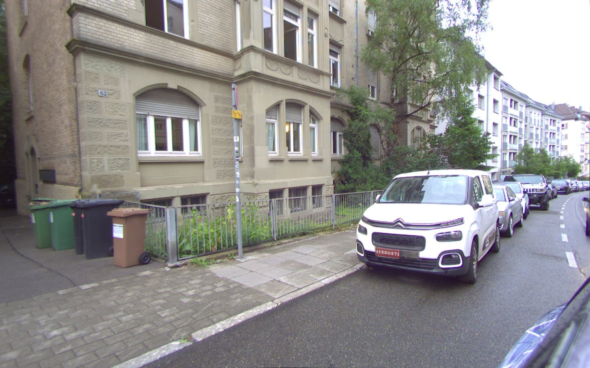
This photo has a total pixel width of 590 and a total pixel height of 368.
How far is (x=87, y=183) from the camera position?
284 inches

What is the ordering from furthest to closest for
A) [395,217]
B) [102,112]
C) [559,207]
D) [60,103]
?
[559,207] > [60,103] > [102,112] > [395,217]

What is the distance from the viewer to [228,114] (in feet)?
33.0

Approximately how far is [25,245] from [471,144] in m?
17.0

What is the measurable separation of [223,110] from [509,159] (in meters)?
54.5

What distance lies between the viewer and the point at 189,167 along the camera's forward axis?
918cm

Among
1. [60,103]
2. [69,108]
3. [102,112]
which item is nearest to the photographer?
[102,112]

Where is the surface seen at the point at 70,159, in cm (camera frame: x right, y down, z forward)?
(-588, -54, 814)

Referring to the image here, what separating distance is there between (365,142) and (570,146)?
9147 centimetres

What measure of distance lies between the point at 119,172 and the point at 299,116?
6408 mm

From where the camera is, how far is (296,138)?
522 inches

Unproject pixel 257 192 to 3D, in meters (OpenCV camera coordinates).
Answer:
(-1.07, 0.38, 9.69)

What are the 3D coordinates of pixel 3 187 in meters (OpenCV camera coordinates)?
(-17.06, 0.42, 18.07)

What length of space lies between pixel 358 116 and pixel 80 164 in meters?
12.7

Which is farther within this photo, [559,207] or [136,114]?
[559,207]

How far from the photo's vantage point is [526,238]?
793cm

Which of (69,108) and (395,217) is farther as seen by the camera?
(69,108)

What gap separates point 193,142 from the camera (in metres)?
9.57

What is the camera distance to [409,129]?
18.9m

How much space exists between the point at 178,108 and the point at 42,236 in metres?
4.50

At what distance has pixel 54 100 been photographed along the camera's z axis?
8.96 m

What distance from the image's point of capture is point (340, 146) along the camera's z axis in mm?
15723
